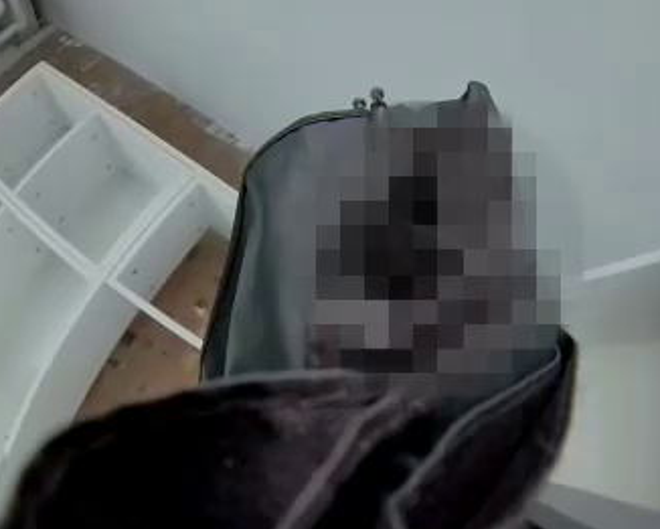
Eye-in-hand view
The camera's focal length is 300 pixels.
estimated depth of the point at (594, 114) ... 396 mm
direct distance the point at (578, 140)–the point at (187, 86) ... 1122 mm
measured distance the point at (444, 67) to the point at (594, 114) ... 280 mm
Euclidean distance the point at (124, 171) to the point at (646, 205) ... 1304 mm
